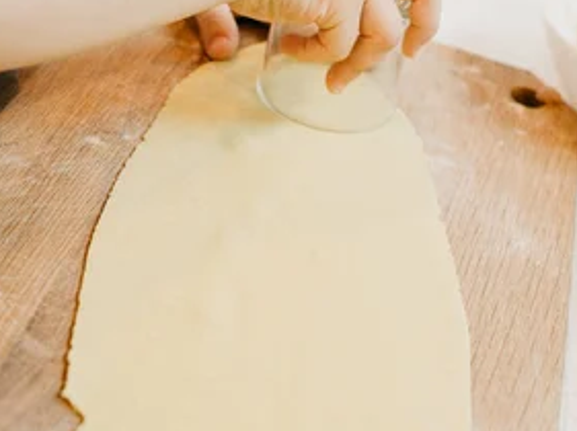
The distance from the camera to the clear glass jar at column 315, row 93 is seventy-nine centimetres.
